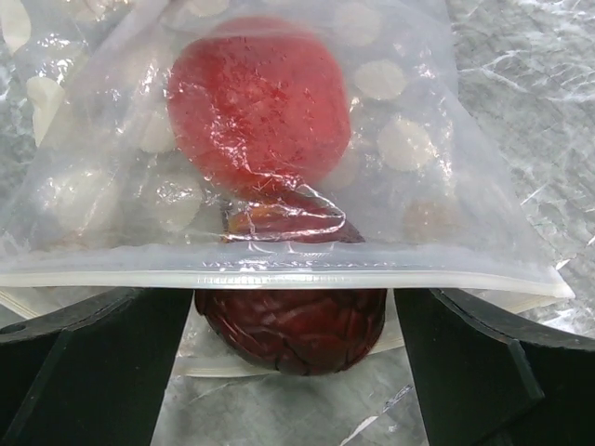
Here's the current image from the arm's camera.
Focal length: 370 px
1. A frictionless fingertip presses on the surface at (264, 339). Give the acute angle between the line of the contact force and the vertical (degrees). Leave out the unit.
31
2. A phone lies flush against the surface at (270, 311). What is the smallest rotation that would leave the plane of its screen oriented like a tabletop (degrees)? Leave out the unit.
15
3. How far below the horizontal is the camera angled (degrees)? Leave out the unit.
74
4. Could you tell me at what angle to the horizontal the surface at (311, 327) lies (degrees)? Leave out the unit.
18
